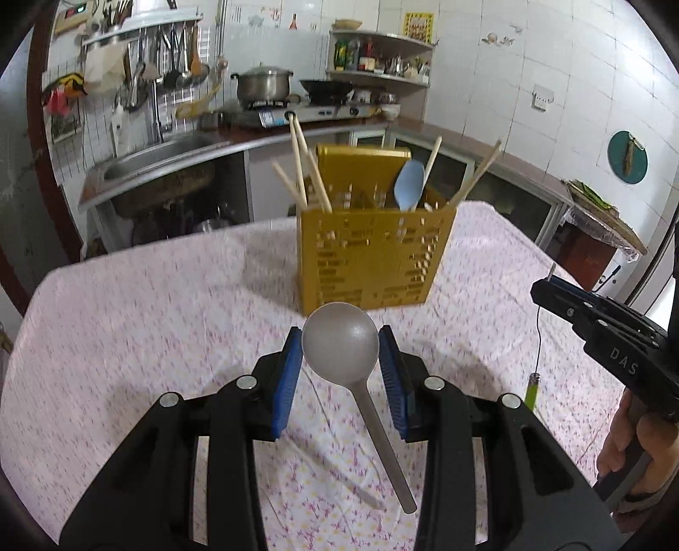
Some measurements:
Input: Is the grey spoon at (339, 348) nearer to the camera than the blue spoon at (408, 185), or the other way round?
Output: grey spoon
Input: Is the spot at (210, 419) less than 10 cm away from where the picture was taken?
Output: Yep
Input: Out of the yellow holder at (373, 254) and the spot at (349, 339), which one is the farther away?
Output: yellow holder at (373, 254)
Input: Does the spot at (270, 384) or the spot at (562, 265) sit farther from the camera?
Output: spot at (562, 265)
